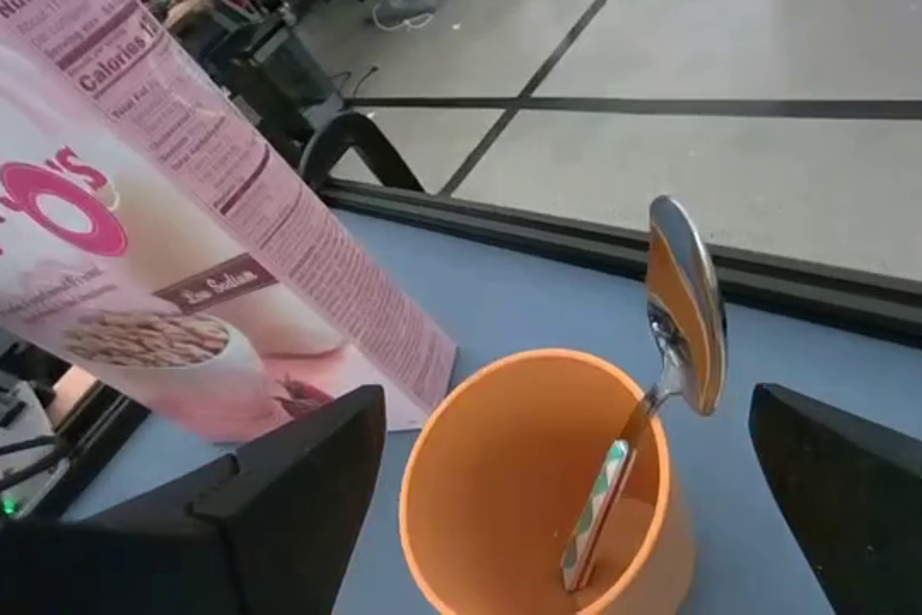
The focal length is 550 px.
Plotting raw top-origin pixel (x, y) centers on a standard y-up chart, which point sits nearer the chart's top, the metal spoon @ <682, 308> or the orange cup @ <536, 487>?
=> the orange cup
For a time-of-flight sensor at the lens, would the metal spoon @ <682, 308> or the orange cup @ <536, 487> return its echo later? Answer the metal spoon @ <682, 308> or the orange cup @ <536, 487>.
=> the orange cup
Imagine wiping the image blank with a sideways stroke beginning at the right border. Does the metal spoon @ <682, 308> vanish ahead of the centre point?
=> yes
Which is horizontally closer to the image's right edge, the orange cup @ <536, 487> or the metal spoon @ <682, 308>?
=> the metal spoon
